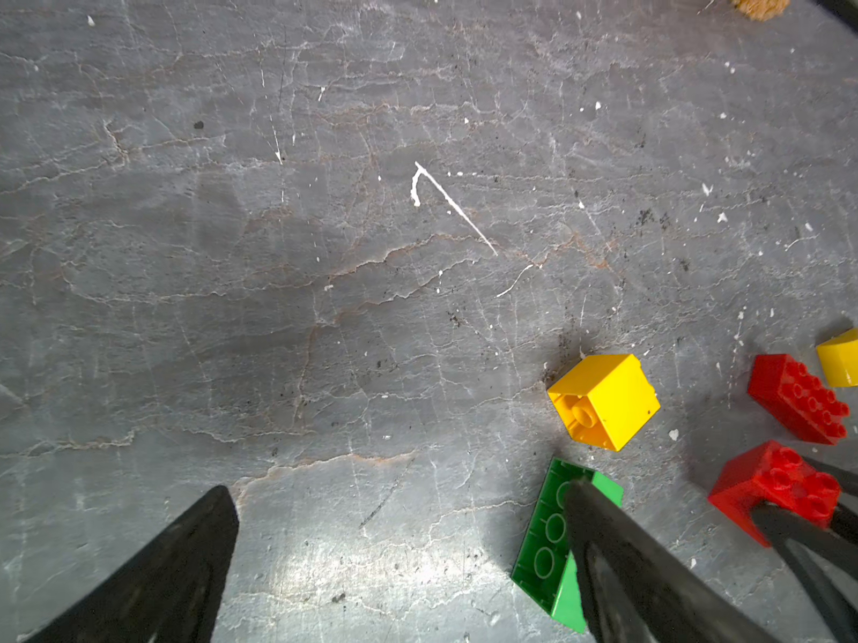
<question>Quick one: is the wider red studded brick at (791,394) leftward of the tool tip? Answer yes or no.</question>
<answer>No.</answer>
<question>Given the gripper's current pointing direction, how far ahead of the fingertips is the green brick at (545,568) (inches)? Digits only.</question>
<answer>1.6</answer>
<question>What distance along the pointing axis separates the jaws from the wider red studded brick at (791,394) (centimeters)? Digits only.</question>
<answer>12.7</answer>
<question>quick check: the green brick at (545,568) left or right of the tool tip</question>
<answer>right</answer>
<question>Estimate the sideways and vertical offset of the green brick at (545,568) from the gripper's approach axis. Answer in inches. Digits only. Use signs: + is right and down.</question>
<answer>[2.8, 3.9]</answer>
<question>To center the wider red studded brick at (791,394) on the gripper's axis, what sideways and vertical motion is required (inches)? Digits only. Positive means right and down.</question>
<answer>[10.2, 2.7]</answer>
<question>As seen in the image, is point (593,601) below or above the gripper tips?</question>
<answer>Below.</answer>
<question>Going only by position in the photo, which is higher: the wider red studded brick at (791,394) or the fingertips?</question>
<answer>The wider red studded brick at (791,394).</answer>
